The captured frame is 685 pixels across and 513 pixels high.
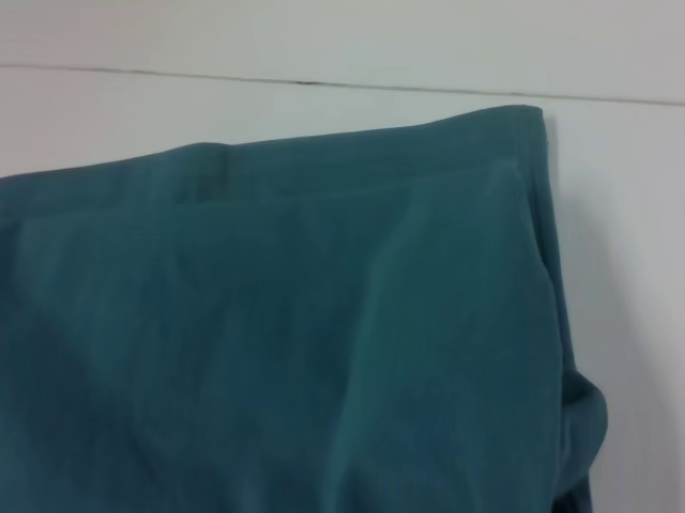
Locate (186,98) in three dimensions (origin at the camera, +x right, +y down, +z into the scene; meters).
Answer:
(-0.095, -0.095, 0.383)

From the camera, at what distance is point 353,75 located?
367 mm

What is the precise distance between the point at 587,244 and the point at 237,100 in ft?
0.687

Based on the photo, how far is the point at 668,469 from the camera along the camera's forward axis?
0.225 meters

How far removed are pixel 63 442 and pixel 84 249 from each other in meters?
0.098

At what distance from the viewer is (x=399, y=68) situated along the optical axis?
14.26 inches

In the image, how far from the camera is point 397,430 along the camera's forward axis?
23.9 cm

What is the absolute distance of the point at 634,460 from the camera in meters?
0.228

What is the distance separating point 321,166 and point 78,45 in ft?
0.726

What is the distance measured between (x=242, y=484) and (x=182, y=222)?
13.3 centimetres

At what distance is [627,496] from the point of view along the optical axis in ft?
0.730

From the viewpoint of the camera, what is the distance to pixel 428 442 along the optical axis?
235 millimetres

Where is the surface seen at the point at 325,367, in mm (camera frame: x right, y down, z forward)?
(-9, 44, 262)

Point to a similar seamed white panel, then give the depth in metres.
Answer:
(322, 36), 0.392 metres

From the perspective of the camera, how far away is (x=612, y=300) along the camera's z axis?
0.261 metres

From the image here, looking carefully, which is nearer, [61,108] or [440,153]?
[440,153]

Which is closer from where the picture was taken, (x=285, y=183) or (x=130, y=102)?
(x=285, y=183)
